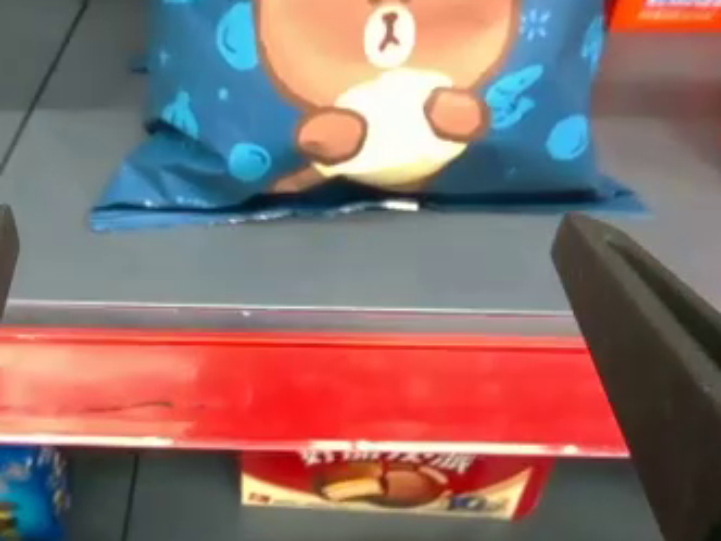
> Is pixel (283,522) nearer the camera than the red shelf edge strip at pixel (198,385) is?
No.
> Pixel (350,237) — depth?
About 9.8 in.
> Estimate the camera's range to pixel (407,272).
About 9.3 in.
